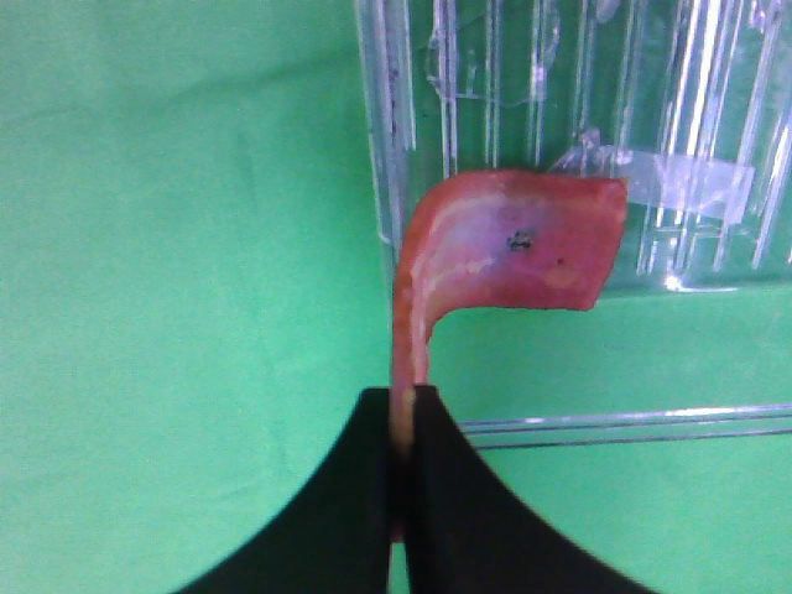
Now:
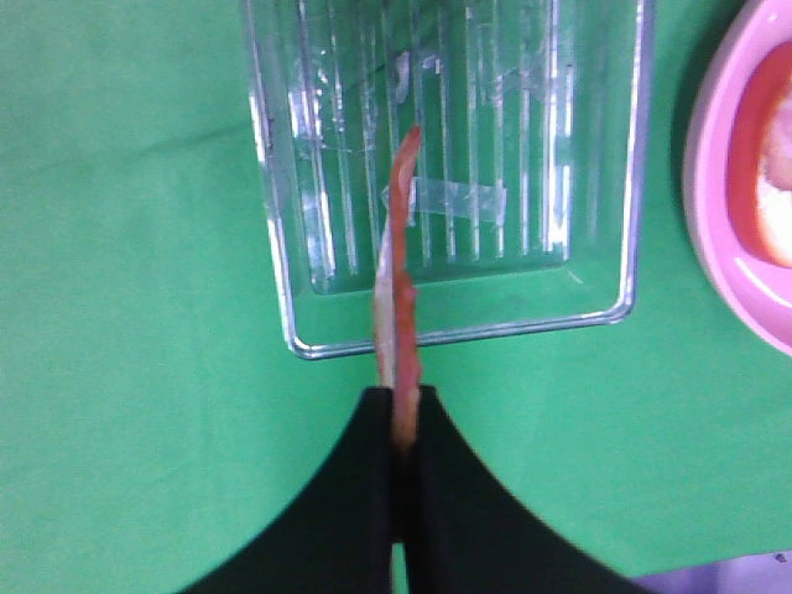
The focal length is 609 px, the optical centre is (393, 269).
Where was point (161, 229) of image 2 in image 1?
[211, 210]
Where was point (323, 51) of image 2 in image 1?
out of view
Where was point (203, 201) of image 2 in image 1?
[271, 172]
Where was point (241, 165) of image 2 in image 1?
[330, 119]
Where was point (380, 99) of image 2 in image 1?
[567, 18]
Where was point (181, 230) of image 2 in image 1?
[239, 213]
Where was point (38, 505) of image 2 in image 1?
[81, 512]
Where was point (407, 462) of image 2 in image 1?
on the gripper
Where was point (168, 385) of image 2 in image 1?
[228, 401]
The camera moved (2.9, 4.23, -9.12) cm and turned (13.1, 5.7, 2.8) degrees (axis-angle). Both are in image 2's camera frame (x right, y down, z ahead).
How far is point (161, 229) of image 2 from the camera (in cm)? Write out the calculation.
Same point in image 1: (211, 210)
Lens distortion: small
Without the rotation = (211, 210) rotated by (-13.1, -5.7, -2.8) degrees = (142, 361)
Shift in y = 361 − 229 = 132 px
Pixels from centre = 361 − 269 = 92 px
Depth = (focal length × move down − pixels from centre × move ahead) / shift = (609 × 4.23 − 92 × (-9.12)) / 132 = (2576.07 − (-839.04)) / 132 = 3415.11 / 132 = 25.9 cm
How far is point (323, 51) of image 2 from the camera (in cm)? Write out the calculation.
Same point in image 1: out of view, so can't triangulate
Estimated depth ≈ 24.0 cm
